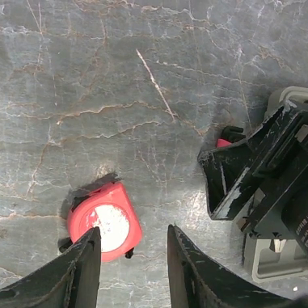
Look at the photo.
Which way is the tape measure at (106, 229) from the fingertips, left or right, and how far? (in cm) 2.3 cm to the left
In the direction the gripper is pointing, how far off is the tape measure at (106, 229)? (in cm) 6.7 cm
